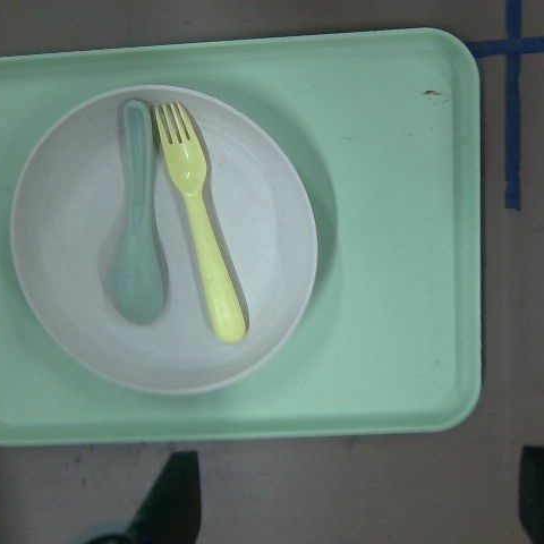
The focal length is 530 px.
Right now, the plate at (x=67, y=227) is 27.8 centimetres from the gripper tips.
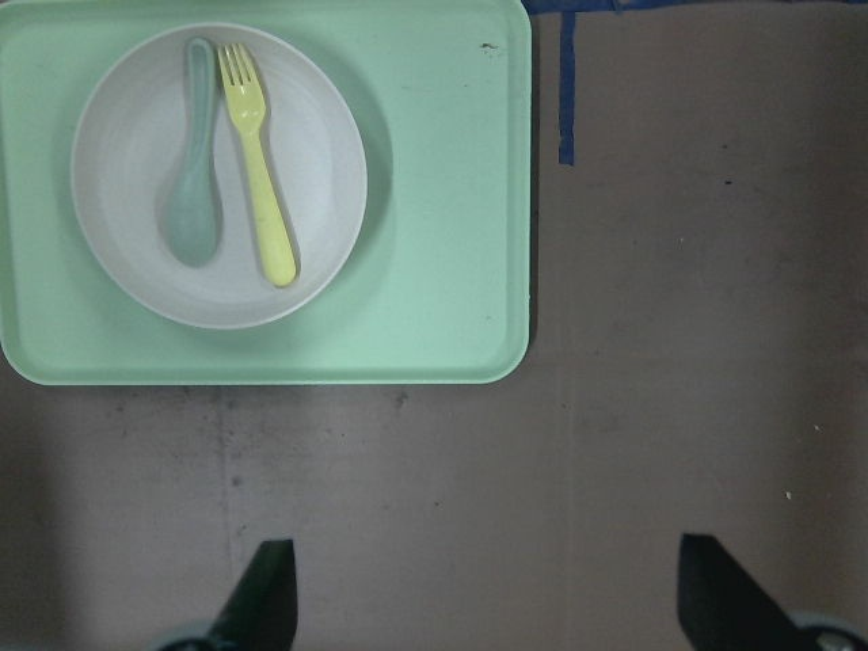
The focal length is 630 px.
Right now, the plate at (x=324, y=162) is 32.9 centimetres from the gripper tips.
